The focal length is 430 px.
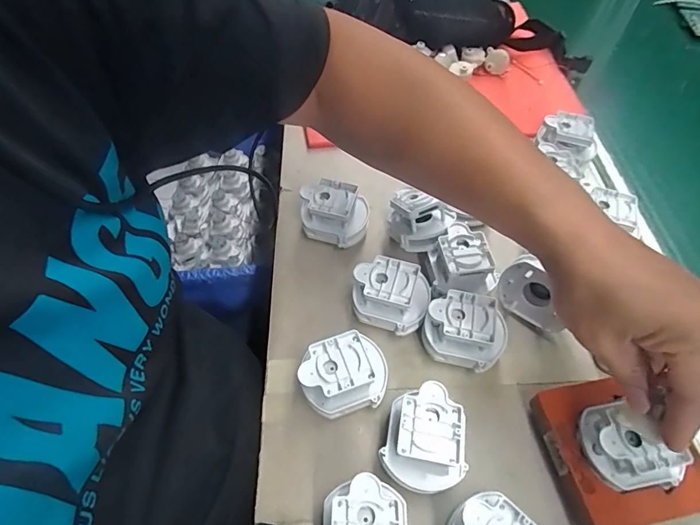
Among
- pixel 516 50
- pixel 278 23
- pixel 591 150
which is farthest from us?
pixel 516 50

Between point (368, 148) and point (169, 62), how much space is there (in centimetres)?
15.0

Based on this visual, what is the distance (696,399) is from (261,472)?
291 mm

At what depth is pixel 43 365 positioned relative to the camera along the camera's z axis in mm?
195

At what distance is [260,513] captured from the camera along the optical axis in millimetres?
317

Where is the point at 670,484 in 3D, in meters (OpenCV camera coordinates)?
(0.225, 0.156, 0.302)

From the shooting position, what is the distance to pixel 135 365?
25.8 cm

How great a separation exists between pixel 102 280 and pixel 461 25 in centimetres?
61.5

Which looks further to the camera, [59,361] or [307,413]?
[307,413]

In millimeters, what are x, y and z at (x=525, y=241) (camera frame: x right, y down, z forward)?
(118, -14, 287)

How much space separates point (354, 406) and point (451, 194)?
182mm

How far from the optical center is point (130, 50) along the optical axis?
0.230 meters

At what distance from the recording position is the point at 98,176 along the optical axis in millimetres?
230

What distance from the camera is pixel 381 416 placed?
1.181 feet

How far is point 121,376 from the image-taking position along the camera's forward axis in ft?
0.806

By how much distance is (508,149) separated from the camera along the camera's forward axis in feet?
0.900

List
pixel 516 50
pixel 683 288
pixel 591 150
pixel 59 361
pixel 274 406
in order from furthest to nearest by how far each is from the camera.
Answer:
pixel 516 50
pixel 591 150
pixel 274 406
pixel 683 288
pixel 59 361

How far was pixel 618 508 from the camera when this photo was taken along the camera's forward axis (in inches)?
11.74

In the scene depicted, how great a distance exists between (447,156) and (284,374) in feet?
0.752

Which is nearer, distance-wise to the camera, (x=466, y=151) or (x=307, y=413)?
(x=466, y=151)

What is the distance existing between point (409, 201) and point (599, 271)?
0.217m

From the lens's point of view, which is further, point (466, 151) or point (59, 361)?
point (466, 151)

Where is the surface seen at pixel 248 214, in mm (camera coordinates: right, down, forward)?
(-210, -100, 885)
